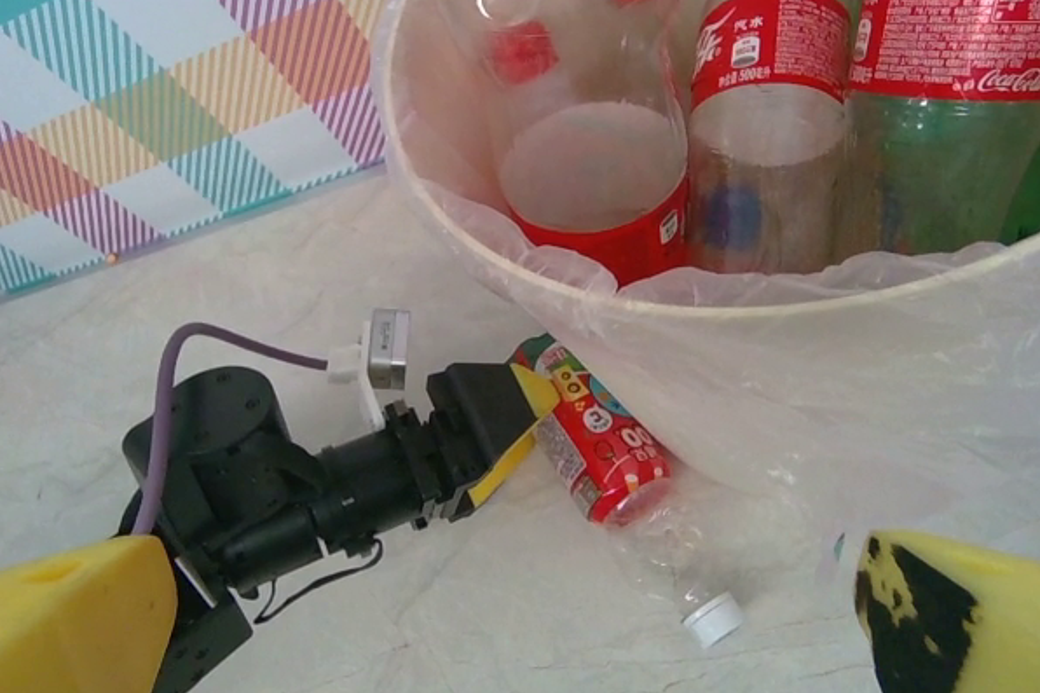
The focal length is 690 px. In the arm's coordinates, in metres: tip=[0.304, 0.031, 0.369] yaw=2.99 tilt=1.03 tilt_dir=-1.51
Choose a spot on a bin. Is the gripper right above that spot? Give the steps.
Bin: pixel (754, 370)
Going straight down, the gripper lands at: (729, 676)
Offset right in the image ~ 0.038 m
Offset up in the image ~ 0.057 m
Image right, in the arm's axes = (cos(yaw), sin(yaw)) = (cos(2.99), sin(2.99)) = (-0.989, 0.151)
Image up, in the arm's axes = (-sin(yaw), cos(yaw)) = (-0.151, -0.989)
Move = offset right * image right + offset up * image up = 0.038 * (-0.989, 0.151) + 0.057 * (-0.151, -0.989) = (-0.046, -0.051) m
Target = tip + move = (0.304, 0.031) + (-0.046, -0.051) = (0.258, -0.020) m
Distance to move = sqrt((-0.046)**2 + (-0.051)**2) = 0.069 m
Lined up (within 0.02 m)? 0.069 >= 0.02, so no
